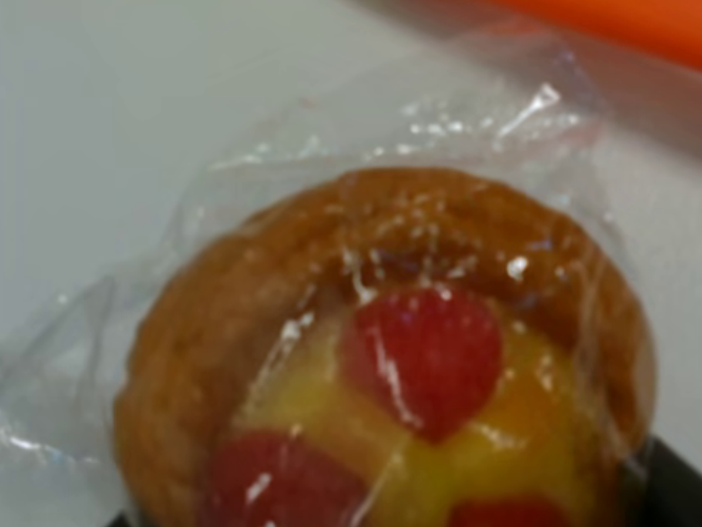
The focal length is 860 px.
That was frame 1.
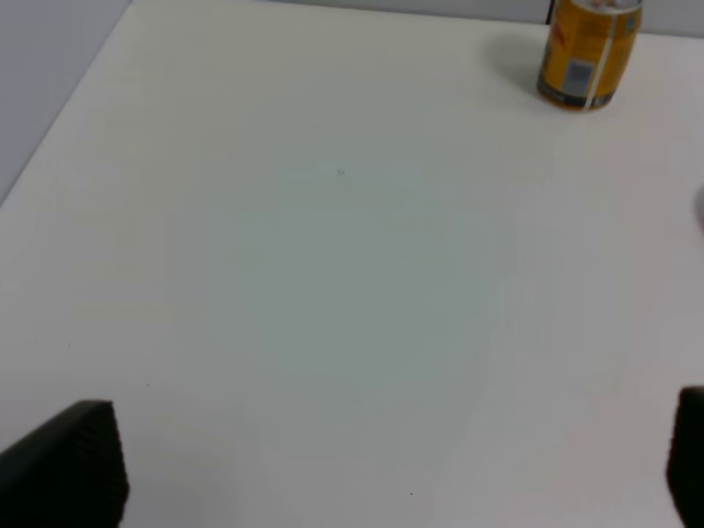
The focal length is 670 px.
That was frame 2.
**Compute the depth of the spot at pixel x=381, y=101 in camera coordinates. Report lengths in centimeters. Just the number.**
55.8

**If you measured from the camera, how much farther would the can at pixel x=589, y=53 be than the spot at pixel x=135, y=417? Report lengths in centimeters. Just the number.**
14.2

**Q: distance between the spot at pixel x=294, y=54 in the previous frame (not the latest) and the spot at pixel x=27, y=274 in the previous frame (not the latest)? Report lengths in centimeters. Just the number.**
5.5

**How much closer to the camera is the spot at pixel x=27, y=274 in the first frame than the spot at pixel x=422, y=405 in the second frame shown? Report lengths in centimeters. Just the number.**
23.4

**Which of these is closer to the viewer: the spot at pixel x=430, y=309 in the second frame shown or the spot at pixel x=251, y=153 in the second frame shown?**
spot at pixel x=430, y=309 in the second frame shown

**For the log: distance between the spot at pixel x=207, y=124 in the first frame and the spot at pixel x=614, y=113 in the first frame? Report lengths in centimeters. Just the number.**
6.2

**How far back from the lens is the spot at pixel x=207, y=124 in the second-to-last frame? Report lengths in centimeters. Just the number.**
13.8

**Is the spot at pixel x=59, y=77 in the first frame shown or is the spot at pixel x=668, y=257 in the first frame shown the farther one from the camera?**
spot at pixel x=59, y=77 in the first frame shown

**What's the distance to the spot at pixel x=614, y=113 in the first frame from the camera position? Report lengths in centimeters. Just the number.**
12.2

